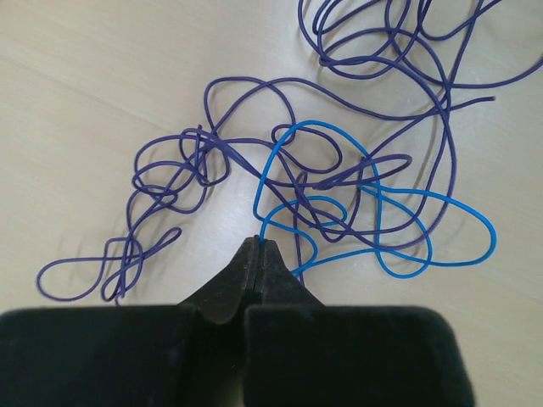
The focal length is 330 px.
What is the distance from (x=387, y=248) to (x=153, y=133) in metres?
0.140

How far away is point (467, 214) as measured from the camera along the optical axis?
0.172 meters

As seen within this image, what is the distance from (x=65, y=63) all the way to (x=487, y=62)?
0.706 ft

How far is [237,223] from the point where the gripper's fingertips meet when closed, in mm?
39

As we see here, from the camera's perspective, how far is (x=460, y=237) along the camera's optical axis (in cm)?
17.5

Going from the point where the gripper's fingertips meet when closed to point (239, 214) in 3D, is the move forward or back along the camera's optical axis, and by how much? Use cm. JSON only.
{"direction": "forward", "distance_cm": 3.4}

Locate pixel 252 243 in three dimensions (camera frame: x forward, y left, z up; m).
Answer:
(0.135, 0.009, -0.014)

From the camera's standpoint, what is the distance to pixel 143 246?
19.3 centimetres

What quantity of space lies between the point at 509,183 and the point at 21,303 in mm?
293

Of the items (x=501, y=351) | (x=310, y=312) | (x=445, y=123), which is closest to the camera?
(x=310, y=312)

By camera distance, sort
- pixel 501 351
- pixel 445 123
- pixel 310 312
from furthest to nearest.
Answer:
pixel 501 351 > pixel 445 123 > pixel 310 312

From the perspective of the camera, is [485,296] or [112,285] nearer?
[485,296]

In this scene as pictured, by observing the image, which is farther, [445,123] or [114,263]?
[114,263]

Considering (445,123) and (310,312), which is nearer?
(310,312)

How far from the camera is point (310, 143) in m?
0.173

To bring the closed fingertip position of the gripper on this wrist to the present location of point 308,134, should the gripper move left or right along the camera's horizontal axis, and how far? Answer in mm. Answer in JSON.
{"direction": "right", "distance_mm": 24}

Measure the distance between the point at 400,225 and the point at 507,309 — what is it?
0.252ft

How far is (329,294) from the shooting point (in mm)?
188

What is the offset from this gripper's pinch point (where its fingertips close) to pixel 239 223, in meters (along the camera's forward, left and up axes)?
(0.035, 0.013, 0.008)

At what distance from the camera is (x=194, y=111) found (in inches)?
6.89

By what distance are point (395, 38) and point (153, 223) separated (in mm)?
159

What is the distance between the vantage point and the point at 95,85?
177 millimetres

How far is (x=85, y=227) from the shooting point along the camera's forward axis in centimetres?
19.4

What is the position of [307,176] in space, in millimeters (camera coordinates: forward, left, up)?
(176, -18, 17)

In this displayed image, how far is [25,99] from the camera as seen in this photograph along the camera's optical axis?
0.598 ft

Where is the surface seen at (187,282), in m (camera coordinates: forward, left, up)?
(0.195, 0.051, -0.044)

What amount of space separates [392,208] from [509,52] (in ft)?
0.297
